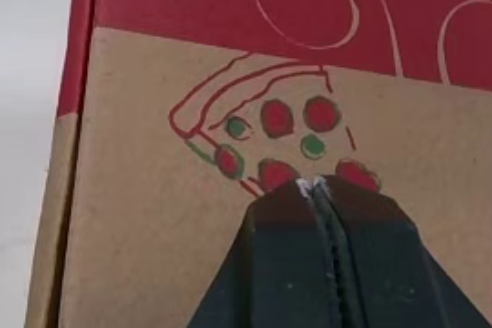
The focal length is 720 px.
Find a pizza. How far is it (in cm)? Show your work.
Pixel: (263, 119)
Opposite edges: (172, 127), (343, 119)
Span in the image = √((343 - 172)² + (127 - 119)²) = 171 px
Physical span ≈ 2.9 cm
Distance = focal length · physical span / span in the image = 720 · 2.9 / 171 = 12.2 cm
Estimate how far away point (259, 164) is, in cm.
10.9
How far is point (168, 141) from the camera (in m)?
0.107
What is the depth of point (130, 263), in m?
0.096
